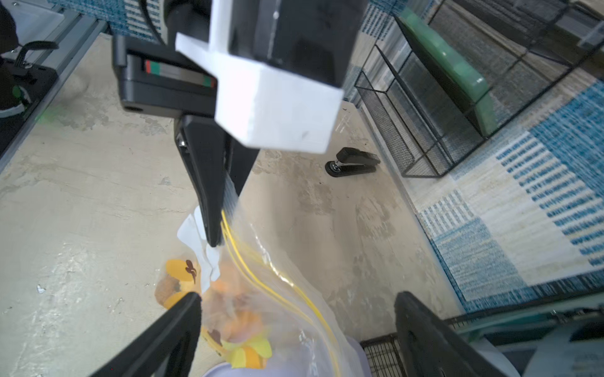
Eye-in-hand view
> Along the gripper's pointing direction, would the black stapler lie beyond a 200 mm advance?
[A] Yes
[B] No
A
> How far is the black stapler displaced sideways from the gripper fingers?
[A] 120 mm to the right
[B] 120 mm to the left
A
